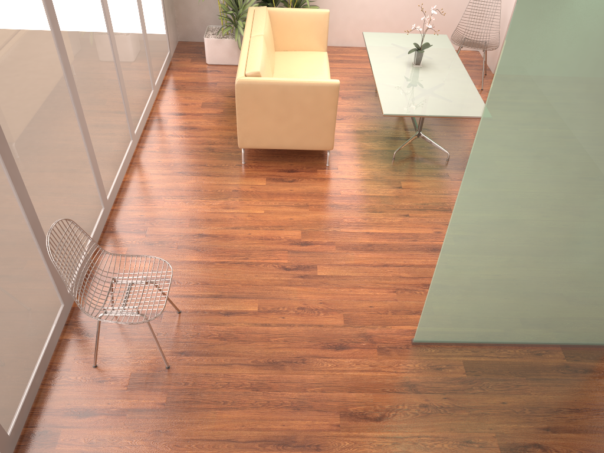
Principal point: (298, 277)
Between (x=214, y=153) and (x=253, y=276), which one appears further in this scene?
(x=214, y=153)

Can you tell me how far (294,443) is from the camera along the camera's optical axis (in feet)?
9.42

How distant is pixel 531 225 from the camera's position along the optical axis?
269cm

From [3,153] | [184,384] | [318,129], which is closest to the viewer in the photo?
[3,153]

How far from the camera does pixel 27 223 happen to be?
2.88 meters

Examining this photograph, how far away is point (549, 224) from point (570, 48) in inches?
36.2

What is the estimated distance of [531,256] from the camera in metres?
2.85

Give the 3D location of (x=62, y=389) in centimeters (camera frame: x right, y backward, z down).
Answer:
(-139, -306, 66)

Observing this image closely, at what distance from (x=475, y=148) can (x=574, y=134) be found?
0.44m

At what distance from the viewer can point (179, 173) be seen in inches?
184

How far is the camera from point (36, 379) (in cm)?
301

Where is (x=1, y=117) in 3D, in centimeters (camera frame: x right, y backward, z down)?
(-148, -260, -79)

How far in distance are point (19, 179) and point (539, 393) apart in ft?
10.5

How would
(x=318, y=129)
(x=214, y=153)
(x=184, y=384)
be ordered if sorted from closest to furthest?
1. (x=184, y=384)
2. (x=318, y=129)
3. (x=214, y=153)

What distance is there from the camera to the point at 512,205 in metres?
2.60

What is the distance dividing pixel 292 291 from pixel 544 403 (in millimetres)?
1748

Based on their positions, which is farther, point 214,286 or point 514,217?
point 214,286

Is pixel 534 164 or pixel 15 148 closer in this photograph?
pixel 534 164

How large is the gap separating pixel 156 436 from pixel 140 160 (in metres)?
2.82

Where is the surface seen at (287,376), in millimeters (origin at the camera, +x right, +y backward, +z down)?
(-66, -3182, 605)

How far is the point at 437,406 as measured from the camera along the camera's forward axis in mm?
3068

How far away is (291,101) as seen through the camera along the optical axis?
14.4 ft

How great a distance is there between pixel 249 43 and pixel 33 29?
7.51 ft
